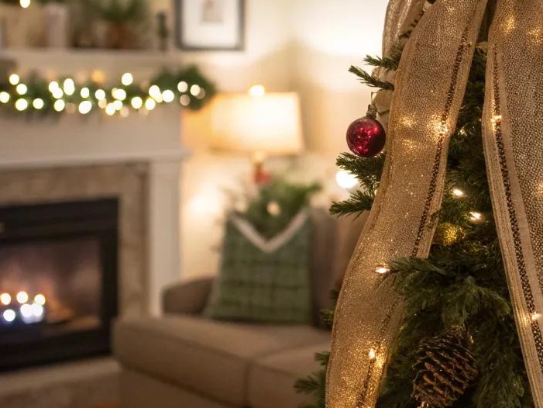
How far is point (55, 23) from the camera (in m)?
4.641
